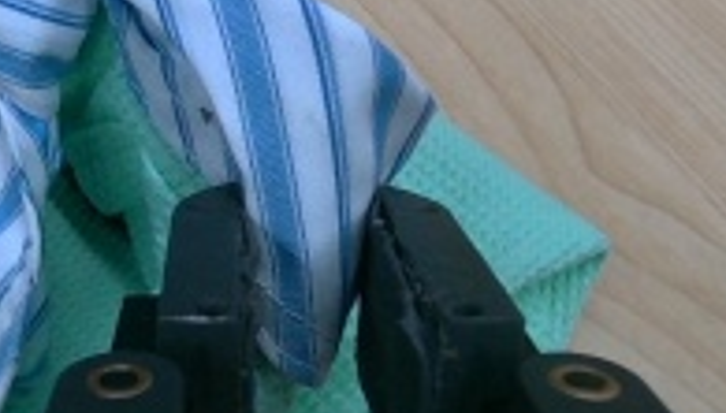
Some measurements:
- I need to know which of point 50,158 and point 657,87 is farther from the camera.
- Point 657,87 is more distant.
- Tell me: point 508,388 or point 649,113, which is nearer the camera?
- Point 508,388 sits closer.
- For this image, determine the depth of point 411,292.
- It's 8.4 centimetres away.
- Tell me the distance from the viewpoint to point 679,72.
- 18.8 centimetres.
